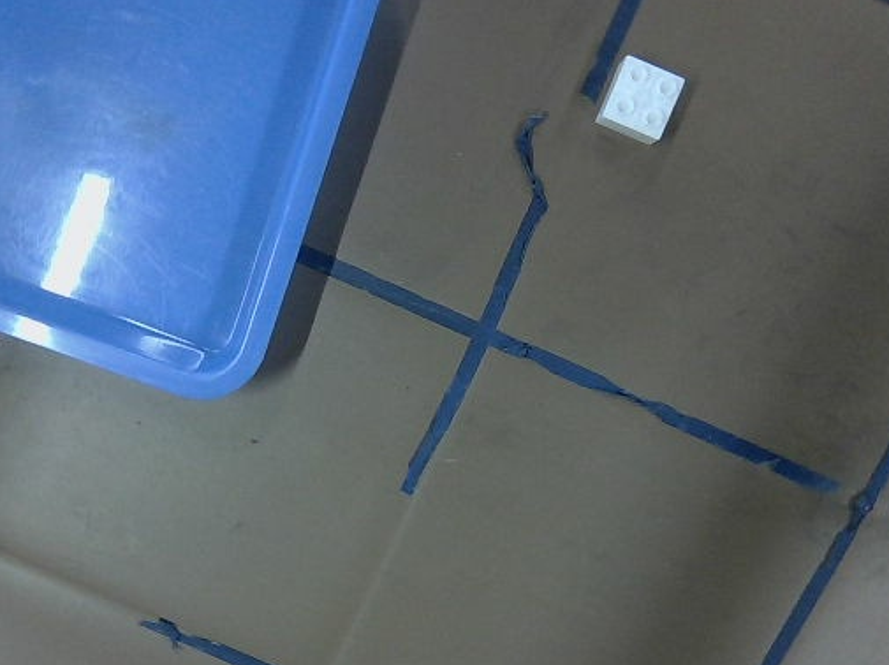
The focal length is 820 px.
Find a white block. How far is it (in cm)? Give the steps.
Pixel: (641, 99)
Endpoints: (625, 134), (655, 65)
Size in pixels = √((655 − 625)² + (134 − 65)²) = 75 px
Physical size ≈ 3.6 cm
Distance = focal length × physical size ÷ size in pixels = 820 × 3.6 ÷ 75 = 39.4 cm
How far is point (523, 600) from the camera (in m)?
0.481
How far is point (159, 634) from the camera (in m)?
0.494
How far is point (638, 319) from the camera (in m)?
0.448
